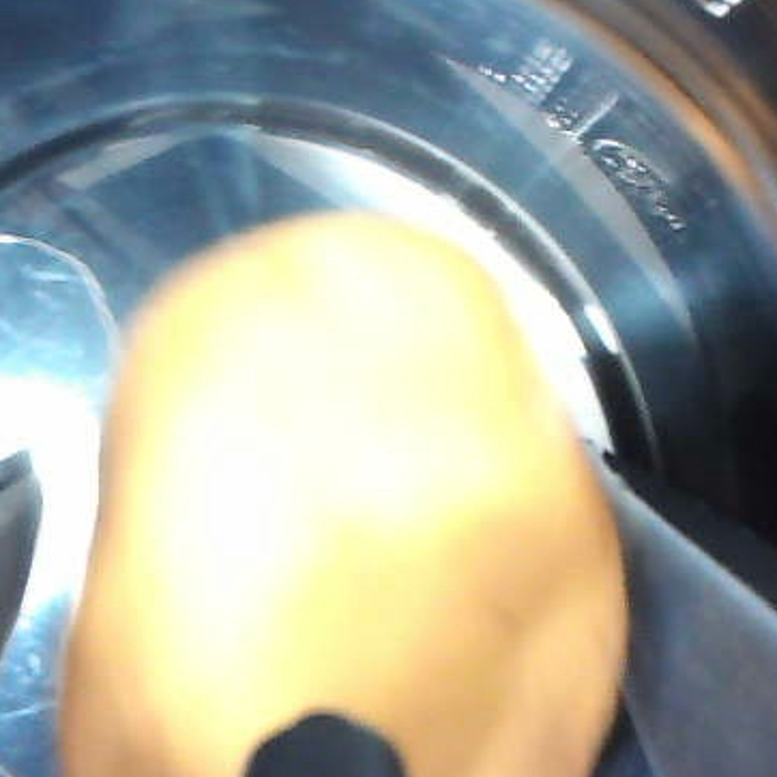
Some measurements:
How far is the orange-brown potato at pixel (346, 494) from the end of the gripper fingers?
51 mm
